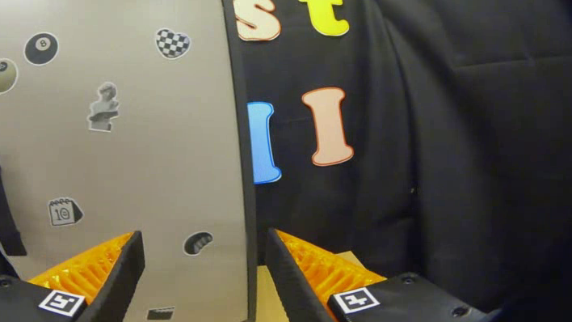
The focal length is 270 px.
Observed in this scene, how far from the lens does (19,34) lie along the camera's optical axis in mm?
128

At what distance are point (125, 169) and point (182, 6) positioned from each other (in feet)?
0.832

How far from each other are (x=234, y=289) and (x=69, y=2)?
54.4cm

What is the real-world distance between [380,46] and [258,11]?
508mm

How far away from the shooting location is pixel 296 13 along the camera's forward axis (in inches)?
33.61

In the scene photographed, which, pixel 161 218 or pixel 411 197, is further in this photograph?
pixel 411 197

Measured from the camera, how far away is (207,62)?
0.987ft

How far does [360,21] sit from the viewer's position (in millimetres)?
922

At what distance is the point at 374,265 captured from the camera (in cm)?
100.6

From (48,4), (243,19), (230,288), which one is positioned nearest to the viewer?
(48,4)

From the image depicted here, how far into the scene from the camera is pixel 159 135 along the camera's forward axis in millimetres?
274

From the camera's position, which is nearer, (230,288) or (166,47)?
(166,47)

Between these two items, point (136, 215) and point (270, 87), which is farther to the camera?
point (270, 87)

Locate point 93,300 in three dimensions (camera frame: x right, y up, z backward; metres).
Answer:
(-0.060, -0.061, -0.060)

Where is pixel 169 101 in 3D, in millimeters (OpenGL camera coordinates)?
(-137, 80, -275)

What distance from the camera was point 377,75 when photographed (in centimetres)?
92.2

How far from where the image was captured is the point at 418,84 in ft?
2.668

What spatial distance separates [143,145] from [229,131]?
0.118 m

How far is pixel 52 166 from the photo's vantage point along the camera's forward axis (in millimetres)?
188

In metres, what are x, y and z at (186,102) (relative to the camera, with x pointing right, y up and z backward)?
(-0.121, 0.081, -0.290)

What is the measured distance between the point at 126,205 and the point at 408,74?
3.196 ft

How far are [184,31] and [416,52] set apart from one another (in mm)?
856

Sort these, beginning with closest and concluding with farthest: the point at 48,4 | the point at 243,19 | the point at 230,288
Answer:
the point at 48,4, the point at 230,288, the point at 243,19
